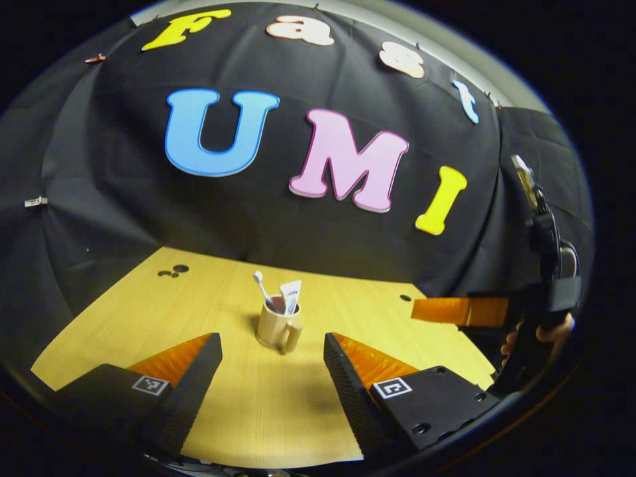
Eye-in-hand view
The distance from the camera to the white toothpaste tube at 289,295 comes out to 358 millimeters.
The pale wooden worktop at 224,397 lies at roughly 226 millimeters from the camera.
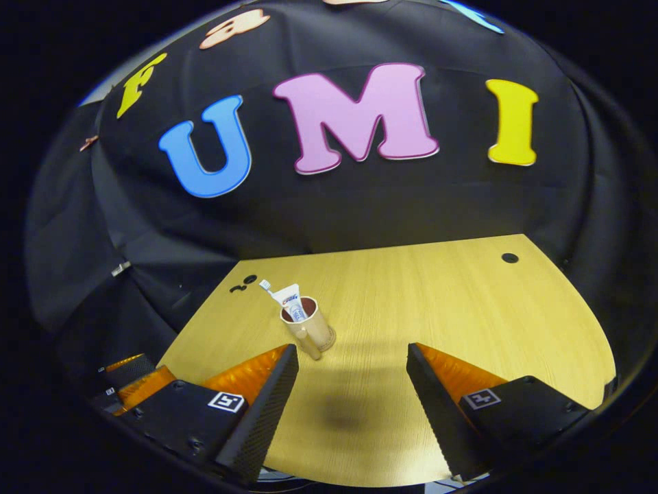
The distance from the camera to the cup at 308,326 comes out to 364 millimeters.
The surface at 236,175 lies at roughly 542 millimeters from the camera.
